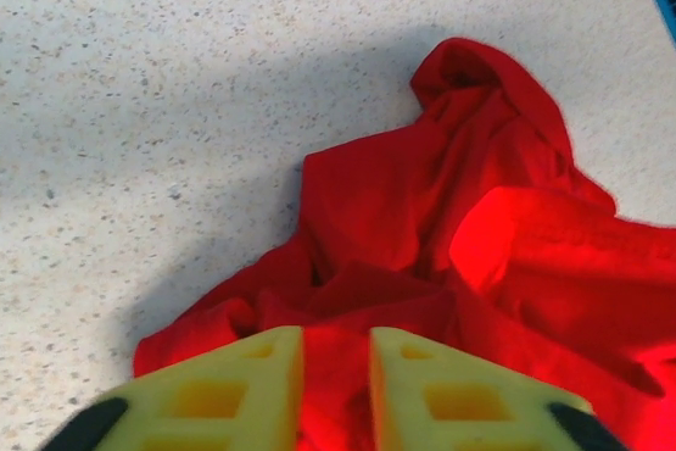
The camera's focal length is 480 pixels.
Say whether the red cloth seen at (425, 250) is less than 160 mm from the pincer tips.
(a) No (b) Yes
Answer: (a)
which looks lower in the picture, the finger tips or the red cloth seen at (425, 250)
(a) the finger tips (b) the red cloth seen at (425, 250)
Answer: (a)
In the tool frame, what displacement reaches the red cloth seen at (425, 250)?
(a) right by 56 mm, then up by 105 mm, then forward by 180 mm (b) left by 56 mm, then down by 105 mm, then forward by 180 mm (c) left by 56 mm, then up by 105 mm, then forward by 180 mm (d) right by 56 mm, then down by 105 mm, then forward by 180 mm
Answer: (d)
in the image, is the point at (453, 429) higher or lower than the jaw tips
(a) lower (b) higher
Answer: (a)
